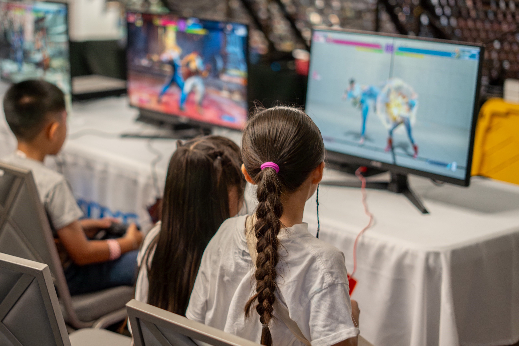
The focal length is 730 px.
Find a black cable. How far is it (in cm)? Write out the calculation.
Pixel: (154, 167)
Edge pixels: (152, 139), (157, 197)
Size in the image = sqrt((157 - 152)^2 + (197 - 139)^2) = 58 px
Physical size: about 19.4 cm
Distance from the camera = focal length * physical size / size in the image = 730 * 19.4 / 58 = 244.2 cm
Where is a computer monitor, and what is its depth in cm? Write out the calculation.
Pixel: (396, 101)
Edge pixels: (310, 68), (474, 131)
Size in the image = sqrt((474 - 310)^2 + (131 - 68)^2) = 176 px
Physical size: about 49.9 cm
Distance from the camera = focal length * physical size / size in the image = 730 * 49.9 / 176 = 207.0 cm
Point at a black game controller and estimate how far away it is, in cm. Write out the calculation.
Pixel: (113, 231)
Edge pixels: (94, 237), (138, 226)
Size in the image = sqrt((138 - 94)^2 + (237 - 226)^2) = 45 px
Physical size: about 14.2 cm
Distance from the camera = focal length * physical size / size in the image = 730 * 14.2 / 45 = 230.4 cm
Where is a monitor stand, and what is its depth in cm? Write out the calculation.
Pixel: (390, 185)
Edge pixels: (322, 181), (417, 196)
Size in the image = sqrt((417 - 322)^2 + (196 - 181)^2) = 96 px
Physical size: about 28.8 cm
Distance from the camera = focal length * physical size / size in the image = 730 * 28.8 / 96 = 219.0 cm
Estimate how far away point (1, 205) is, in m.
1.89
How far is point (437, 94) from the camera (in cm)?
201.5
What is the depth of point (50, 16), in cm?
289.2
